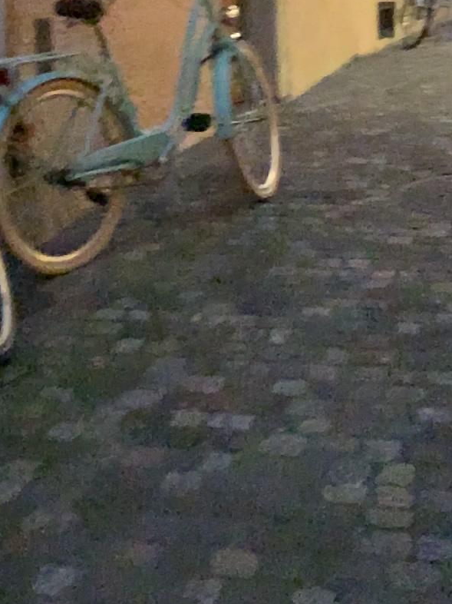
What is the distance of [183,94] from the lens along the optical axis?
440 cm

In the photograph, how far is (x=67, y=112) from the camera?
4.06 meters

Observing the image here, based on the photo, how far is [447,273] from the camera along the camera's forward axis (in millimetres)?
3836

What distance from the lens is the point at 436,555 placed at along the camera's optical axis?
2302 mm

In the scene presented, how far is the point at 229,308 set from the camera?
141 inches

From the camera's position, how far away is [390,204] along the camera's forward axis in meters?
4.61

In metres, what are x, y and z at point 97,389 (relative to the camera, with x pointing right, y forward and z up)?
(-0.32, 3.08, -0.22)

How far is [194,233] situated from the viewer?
4380mm

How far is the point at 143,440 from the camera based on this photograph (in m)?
2.80

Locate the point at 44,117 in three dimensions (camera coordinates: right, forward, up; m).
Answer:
(-0.61, 4.04, 0.61)

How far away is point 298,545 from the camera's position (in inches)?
93.1
